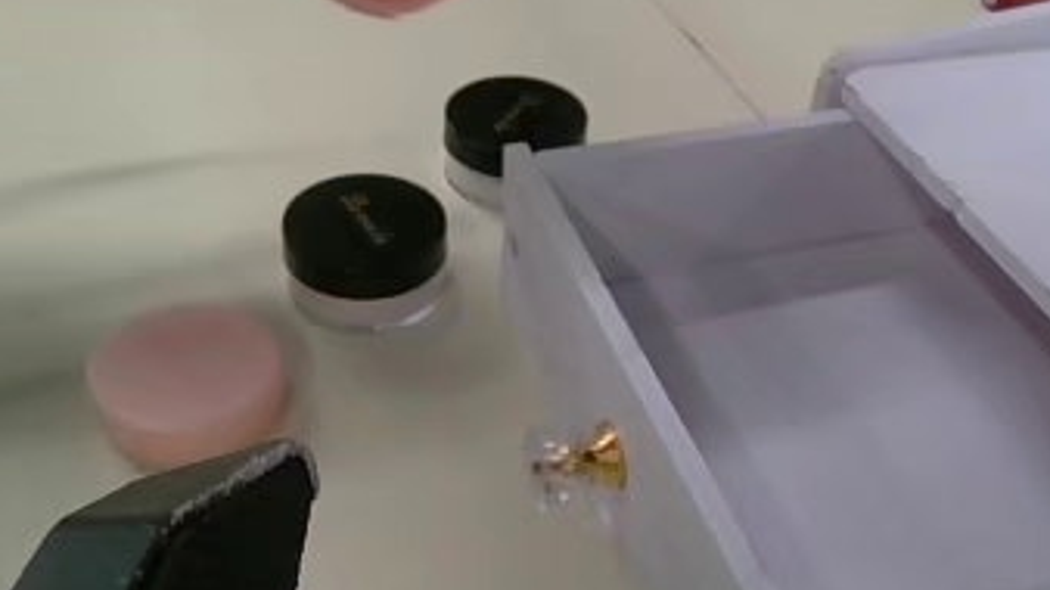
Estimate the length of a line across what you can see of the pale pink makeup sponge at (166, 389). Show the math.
Real size ≈ 5.5 cm
Edge pixels: (97, 409), (282, 356)
Size in the image = √((282 - 97)² + (409 - 356)²) = 192 px
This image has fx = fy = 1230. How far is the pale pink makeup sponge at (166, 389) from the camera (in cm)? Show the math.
Distance = focal length · real size / size in the image = 1230 · 5.5 / 192 = 35.2 cm
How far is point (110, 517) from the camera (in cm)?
7.6
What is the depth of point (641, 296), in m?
0.298
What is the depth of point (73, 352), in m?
0.383
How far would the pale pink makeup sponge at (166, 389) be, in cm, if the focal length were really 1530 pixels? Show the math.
Distance = focal length · real size / size in the image = 1530 · 5.5 / 192 = 43.8 cm
